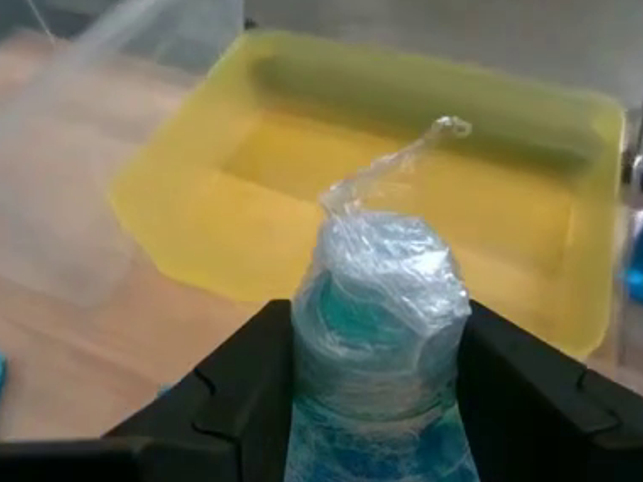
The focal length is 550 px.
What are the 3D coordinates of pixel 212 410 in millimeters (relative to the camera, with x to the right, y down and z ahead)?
(-13, 20, 65)

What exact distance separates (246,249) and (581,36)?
2.076 meters

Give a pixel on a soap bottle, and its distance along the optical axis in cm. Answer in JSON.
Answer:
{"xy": [371, 344], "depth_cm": 9.1}

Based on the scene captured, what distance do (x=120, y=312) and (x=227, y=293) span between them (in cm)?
6.3

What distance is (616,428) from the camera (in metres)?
0.060

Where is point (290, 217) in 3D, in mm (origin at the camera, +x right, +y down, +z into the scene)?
(-21, -16, 367)

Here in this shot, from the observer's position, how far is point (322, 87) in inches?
15.67

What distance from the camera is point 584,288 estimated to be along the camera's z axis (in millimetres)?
293

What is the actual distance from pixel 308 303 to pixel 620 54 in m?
2.215

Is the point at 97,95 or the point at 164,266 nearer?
the point at 97,95

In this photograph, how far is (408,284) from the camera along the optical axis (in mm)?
94

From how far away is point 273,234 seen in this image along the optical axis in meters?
0.358

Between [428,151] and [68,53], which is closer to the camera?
[68,53]

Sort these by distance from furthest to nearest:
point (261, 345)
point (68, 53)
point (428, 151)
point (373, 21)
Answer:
point (373, 21) > point (428, 151) > point (68, 53) > point (261, 345)

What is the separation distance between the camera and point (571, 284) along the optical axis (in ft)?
1.041

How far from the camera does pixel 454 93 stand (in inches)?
14.34

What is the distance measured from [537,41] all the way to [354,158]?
1876mm

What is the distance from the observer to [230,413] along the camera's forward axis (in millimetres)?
64
